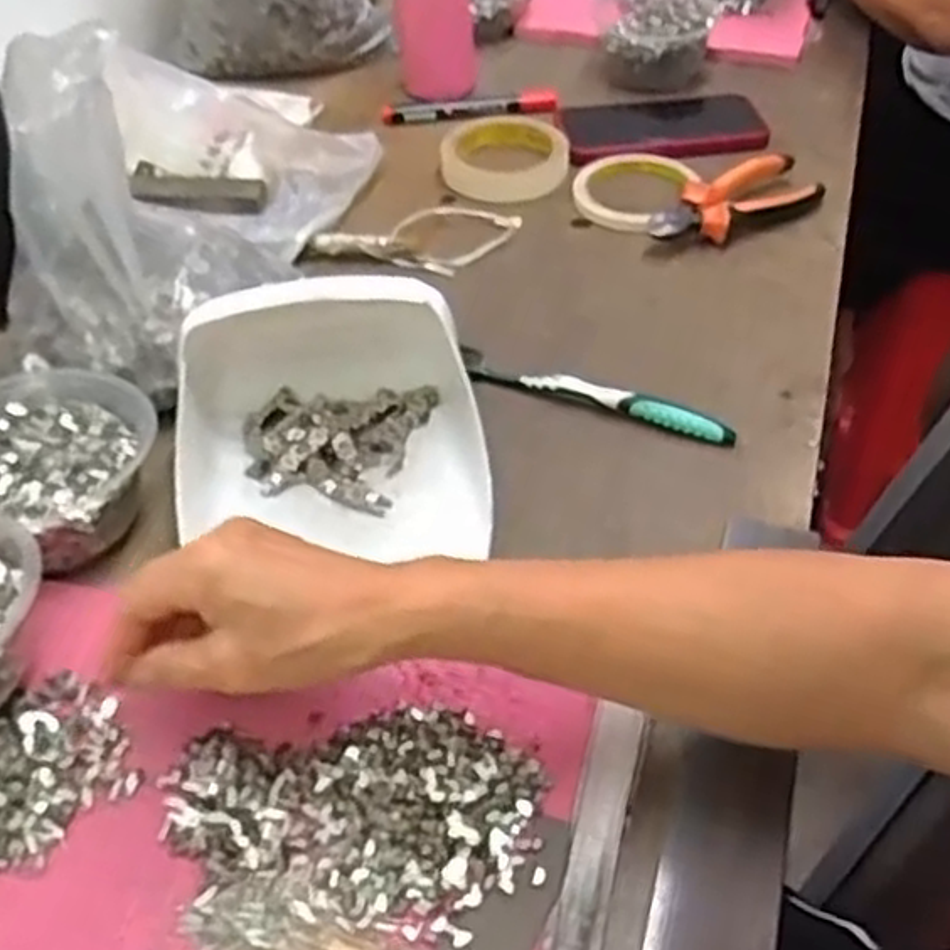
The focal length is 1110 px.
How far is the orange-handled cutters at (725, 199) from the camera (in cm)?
80.4
